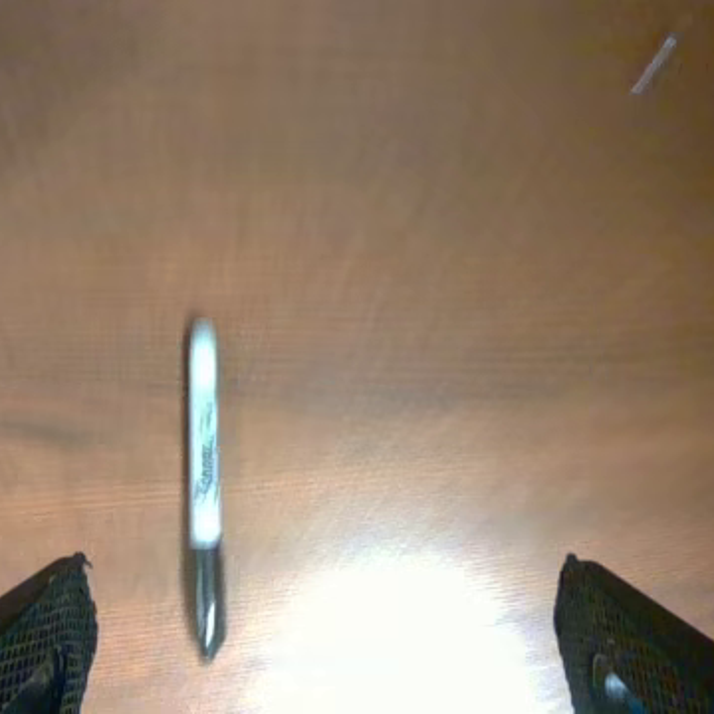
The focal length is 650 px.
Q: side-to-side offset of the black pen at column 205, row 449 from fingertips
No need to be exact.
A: left by 51 mm
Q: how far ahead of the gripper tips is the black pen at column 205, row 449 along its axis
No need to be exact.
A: approximately 147 mm
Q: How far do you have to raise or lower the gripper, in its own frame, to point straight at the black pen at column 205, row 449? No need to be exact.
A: down by 71 mm
